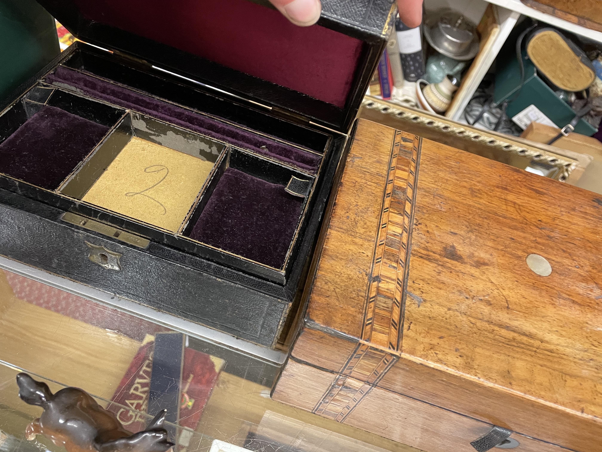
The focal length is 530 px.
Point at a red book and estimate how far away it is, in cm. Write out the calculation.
Location: (189, 388)
Edges: (106, 408), (218, 374)
Apparent size = √((218 - 106)² + (408 - 374)²) = 117 px
Actual size ≈ 9.8 cm
Distance from the camera = focal length · actual size / apparent size = 530 · 9.8 / 117 = 44.4 cm
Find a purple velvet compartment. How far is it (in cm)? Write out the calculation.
Location: (183, 117)
Edges: (53, 73), (318, 165)
Apparent size = √((318 - 53)² + (165 - 73)²) = 281 px
Actual size ≈ 28.1 cm
Distance from the camera = focal length · actual size / apparent size = 530 · 28.1 / 281 = 53.0 cm
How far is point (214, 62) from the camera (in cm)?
52.6
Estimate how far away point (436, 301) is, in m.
0.40
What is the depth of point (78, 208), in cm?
44.7
